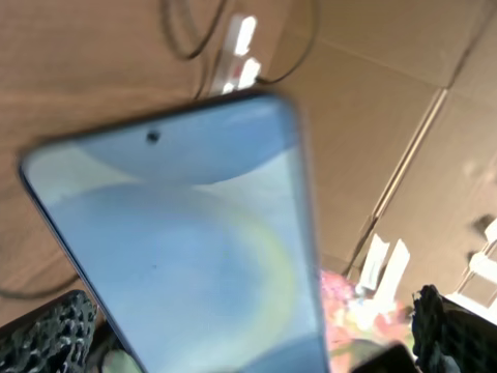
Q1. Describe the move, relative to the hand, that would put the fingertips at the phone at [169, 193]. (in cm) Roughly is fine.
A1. 2 centimeters left, 3 centimeters up and 2 centimeters forward

